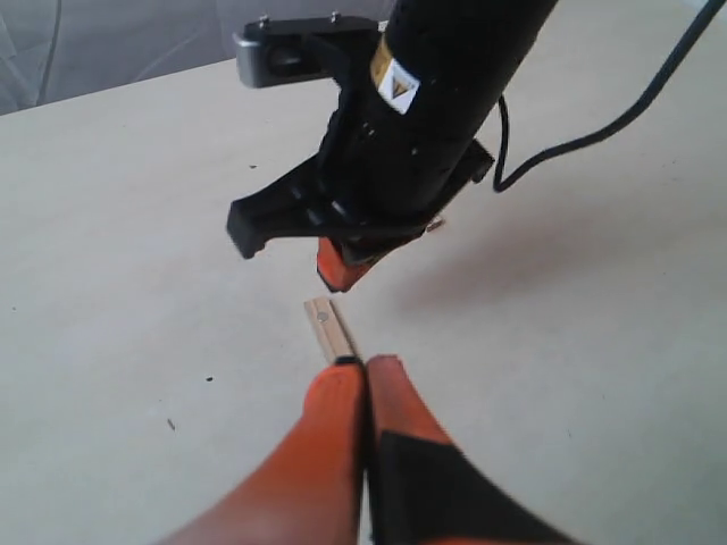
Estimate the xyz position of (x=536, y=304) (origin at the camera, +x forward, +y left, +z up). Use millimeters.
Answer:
(426, -133, -44)

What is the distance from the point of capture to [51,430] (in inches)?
13.47

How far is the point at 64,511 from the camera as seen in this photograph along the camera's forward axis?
31.1 centimetres

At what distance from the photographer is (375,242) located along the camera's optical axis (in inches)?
11.46

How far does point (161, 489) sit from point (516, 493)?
0.204 metres

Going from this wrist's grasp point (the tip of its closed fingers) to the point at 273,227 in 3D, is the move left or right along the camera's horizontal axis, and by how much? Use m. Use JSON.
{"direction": "left", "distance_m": 0.042}

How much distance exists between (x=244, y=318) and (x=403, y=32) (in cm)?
25.3

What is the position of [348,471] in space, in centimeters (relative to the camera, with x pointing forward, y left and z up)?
(7.5, 0.2, -3.0)

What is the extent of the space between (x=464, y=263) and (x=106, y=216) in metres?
0.299

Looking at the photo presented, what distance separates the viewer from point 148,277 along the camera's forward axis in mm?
426

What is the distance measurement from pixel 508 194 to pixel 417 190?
27.6 centimetres

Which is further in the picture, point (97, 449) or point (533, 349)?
point (533, 349)

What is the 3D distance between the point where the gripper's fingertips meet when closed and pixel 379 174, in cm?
15.1

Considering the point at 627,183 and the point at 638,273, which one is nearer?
the point at 638,273

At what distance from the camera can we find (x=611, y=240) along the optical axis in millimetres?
479

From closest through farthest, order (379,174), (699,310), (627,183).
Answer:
(379,174) < (699,310) < (627,183)

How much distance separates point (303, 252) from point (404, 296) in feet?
0.297

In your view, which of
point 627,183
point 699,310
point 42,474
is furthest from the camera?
point 627,183

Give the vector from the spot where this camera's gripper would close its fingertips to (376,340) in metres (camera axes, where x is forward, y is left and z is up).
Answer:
(0.277, -0.009, -0.034)

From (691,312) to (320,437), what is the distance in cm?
43.0

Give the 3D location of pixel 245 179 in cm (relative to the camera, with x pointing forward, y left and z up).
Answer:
(51.1, 10.6, 6.2)

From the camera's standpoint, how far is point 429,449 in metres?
0.081

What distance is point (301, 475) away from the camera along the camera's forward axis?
7.3 cm

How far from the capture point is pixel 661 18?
791mm

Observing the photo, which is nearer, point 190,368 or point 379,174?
point 379,174

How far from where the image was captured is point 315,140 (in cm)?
55.8

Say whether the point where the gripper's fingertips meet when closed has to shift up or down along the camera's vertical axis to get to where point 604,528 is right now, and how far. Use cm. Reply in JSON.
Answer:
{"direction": "down", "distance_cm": 12.6}
